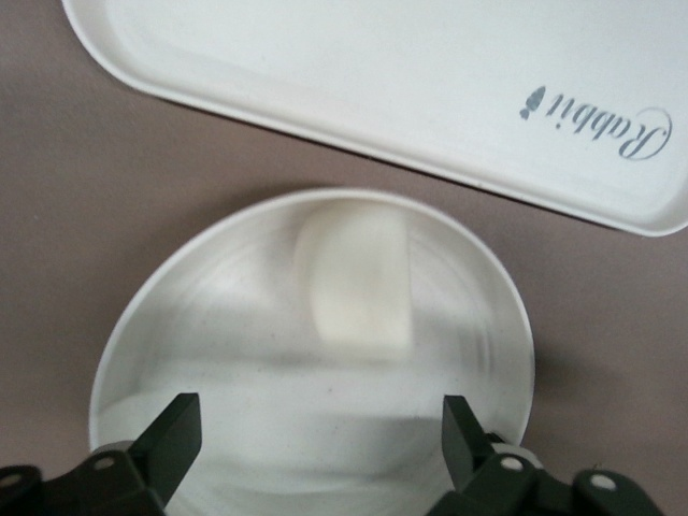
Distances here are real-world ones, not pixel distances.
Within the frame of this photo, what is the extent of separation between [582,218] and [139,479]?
216mm

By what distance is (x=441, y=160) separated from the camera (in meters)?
0.186

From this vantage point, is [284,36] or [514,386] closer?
[284,36]

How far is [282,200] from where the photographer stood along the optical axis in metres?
0.166

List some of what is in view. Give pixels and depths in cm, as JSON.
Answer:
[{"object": "plate", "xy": [204, 333], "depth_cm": 18.2}, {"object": "bun", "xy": [355, 285], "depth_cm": 17.9}]

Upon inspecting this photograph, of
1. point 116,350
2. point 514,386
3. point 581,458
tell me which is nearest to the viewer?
point 116,350

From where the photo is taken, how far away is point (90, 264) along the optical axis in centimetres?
17.0

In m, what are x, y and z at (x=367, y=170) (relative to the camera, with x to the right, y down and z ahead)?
(0.009, -0.041, 0.184)

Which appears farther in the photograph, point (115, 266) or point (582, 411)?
point (582, 411)

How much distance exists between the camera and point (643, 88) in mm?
195

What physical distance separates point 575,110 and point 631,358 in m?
0.148

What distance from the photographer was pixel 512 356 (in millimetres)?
200

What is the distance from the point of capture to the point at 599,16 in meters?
0.183

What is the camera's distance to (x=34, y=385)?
0.177m

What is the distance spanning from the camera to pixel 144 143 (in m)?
0.163

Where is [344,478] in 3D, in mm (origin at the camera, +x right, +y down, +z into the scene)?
(-1, 112, 214)

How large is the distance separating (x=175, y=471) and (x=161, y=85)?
13.7cm
